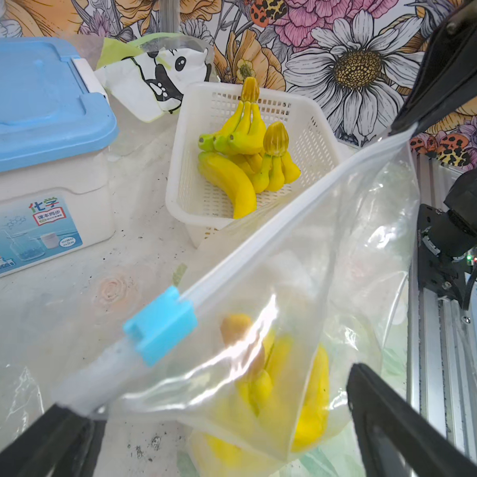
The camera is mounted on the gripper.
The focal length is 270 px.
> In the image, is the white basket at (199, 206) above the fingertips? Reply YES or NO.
YES.
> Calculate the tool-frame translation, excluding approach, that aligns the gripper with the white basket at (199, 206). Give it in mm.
57 mm left / 87 mm down.
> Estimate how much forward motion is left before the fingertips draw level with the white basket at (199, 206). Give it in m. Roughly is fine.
0.37 m.
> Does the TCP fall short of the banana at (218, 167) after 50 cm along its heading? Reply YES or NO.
NO.
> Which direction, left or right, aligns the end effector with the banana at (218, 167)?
Left.
